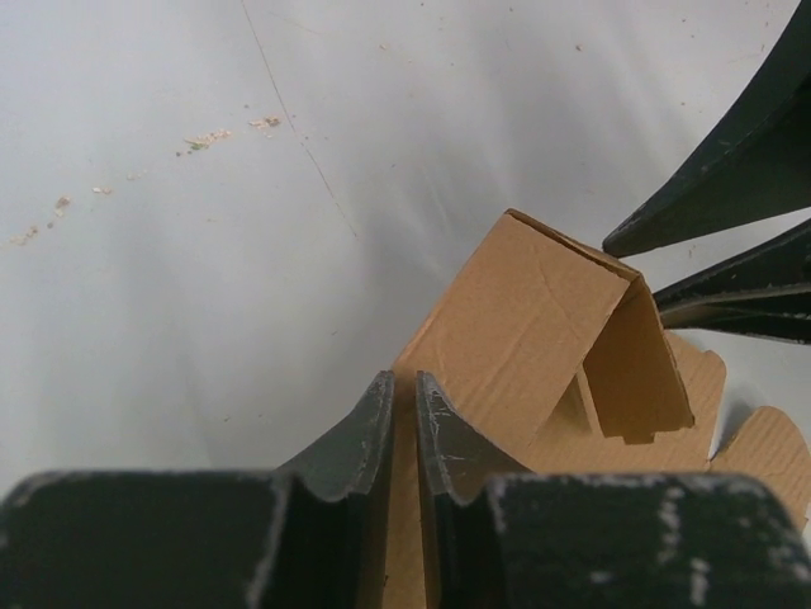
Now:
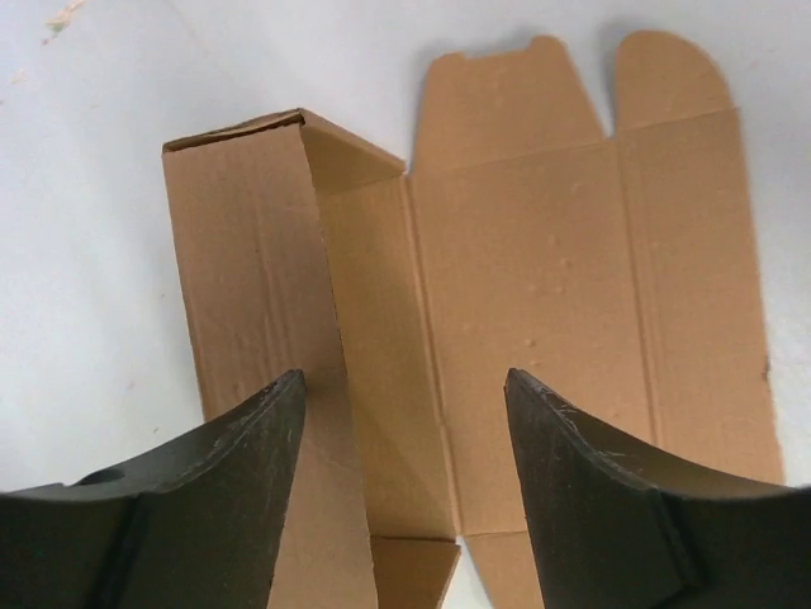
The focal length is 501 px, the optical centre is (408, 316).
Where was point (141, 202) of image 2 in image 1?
[230, 317]
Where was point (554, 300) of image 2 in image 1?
hidden
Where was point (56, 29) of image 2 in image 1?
[193, 148]
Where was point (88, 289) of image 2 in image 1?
[139, 393]
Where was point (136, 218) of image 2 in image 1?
[219, 332]
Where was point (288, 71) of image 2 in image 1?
[408, 239]
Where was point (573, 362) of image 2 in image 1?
hidden
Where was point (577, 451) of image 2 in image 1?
on the gripper
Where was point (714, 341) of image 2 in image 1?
hidden
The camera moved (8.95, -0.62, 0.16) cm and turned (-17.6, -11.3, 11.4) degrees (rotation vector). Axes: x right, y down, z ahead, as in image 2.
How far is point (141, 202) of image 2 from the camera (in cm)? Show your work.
Match in image 1: (230, 317)
Lens distortion: small
Corrected for the turn = (230, 317) rotated by (17.6, 11.3, -11.4) degrees = (319, 189)
Shift in x = 319 - 141 = 178 px
Pixels from centre = 319 - 408 = -89 px
Depth = (focal length * move right - pixels from centre * move ahead) / shift = (501 * 8.95 - (-89) * 0.16) / 178 = (4483.95 - (-14.24)) / 178 = 4498.19 / 178 = 25.3 cm
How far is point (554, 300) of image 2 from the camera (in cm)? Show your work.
Match in image 1: hidden, so can't triangulate
Depth ~ 21.6 cm
